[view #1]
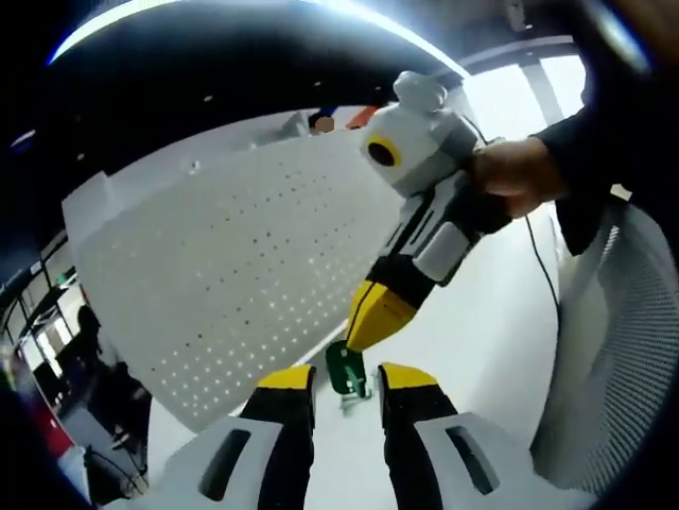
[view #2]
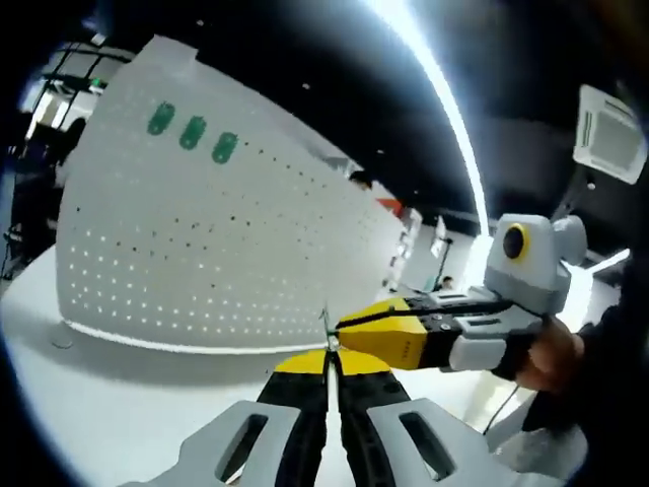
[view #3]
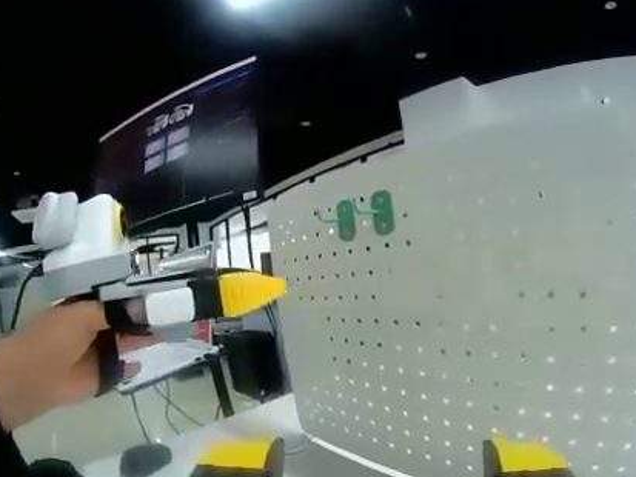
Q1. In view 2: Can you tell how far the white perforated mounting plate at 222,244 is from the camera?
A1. 0.279 m

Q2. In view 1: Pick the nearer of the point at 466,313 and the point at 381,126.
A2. the point at 381,126

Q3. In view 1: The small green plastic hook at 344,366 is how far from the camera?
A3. 0.140 m

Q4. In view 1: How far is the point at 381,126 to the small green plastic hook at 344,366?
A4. 0.162 m

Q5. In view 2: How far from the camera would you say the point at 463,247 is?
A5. 4.667 m

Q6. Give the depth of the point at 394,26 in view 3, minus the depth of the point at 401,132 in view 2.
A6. -0.430 m

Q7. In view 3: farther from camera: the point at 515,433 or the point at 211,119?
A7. the point at 211,119

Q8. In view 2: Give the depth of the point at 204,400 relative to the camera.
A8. 0.194 m

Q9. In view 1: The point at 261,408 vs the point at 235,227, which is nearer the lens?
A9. the point at 261,408

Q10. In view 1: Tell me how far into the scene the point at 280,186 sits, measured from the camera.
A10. 0.361 m

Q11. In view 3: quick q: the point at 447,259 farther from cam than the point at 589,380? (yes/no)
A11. yes

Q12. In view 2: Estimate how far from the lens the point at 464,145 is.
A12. 1.943 m

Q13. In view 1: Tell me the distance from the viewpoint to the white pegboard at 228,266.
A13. 0.307 m

